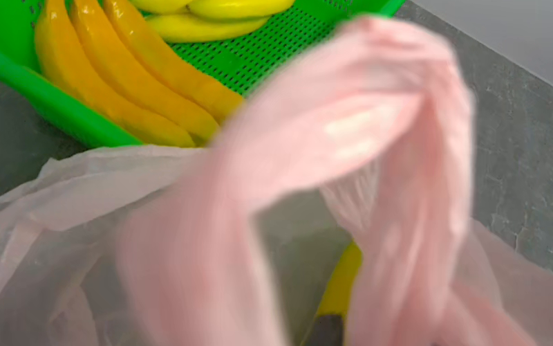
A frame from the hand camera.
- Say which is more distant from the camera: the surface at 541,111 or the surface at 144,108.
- the surface at 541,111
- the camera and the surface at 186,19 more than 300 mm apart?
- yes
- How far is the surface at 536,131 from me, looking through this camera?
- 521 mm
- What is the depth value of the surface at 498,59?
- 593 mm
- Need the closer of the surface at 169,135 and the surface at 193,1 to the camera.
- the surface at 169,135
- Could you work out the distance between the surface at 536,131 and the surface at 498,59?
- 124 mm
